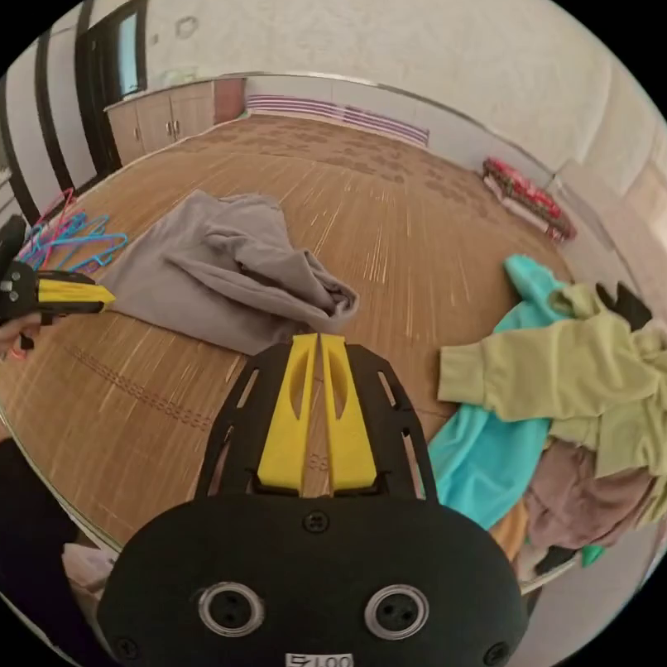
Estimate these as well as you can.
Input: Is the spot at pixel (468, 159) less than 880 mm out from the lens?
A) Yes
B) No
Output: B)
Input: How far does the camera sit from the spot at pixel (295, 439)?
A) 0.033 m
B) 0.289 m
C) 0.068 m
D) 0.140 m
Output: C)
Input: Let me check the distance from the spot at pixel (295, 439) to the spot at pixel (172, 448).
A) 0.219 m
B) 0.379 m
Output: A)
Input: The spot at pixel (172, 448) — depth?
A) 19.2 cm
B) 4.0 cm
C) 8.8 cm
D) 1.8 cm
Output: A)
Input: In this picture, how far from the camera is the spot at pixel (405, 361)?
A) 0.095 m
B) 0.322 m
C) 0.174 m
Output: B)
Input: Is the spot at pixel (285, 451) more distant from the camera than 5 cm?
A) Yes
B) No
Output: A)
